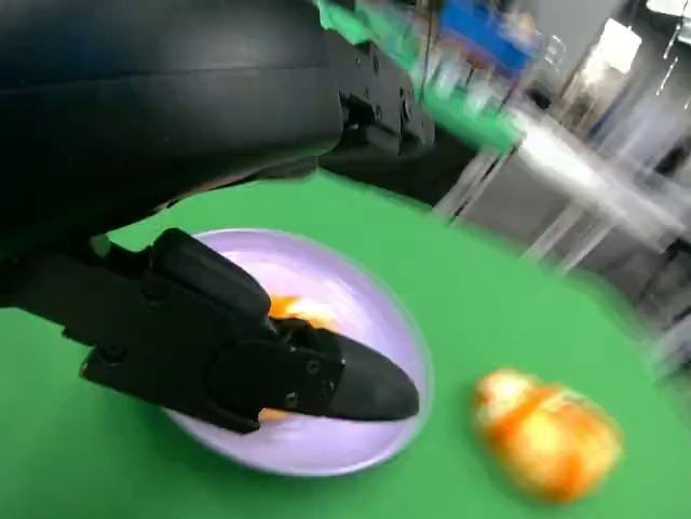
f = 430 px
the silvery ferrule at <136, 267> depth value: No silvery ferrule in view
distant one of the spot at pixel <488, 288>, the plate at <356, 313>: The spot at pixel <488, 288>
